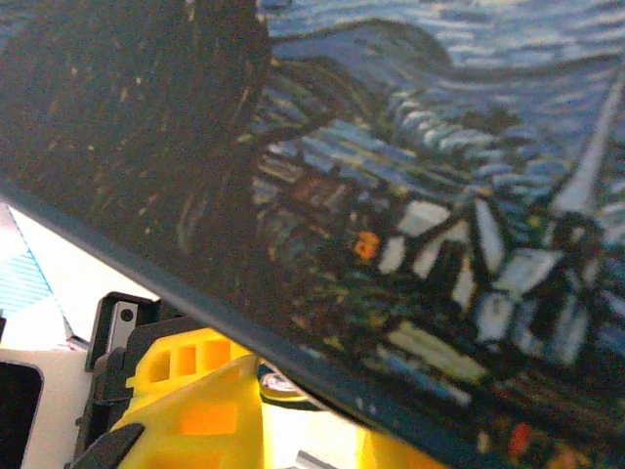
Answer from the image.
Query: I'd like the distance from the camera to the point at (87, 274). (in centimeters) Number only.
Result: 48.5
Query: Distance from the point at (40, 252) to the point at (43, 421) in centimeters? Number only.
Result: 51.6
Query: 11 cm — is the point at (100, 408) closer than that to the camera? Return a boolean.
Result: False
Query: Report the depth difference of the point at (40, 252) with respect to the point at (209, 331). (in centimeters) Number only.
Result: 42.9
